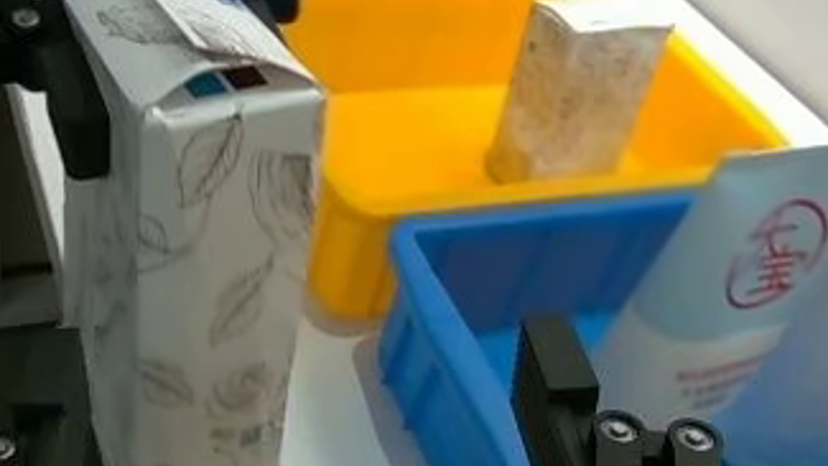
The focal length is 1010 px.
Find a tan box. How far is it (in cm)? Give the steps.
Position in the image: (584, 87)
Edges: (510, 83), (637, 120)
Apparent span = sqrt((637 - 510)**2 + (120 - 83)**2) = 132 px
Physical span ~ 6.3 cm
Depth = focal length * physical span / apparent span = 1010 * 6.3 / 132 = 48.2 cm
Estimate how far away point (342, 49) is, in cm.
52.6
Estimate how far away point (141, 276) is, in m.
0.168
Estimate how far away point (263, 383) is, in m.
0.196
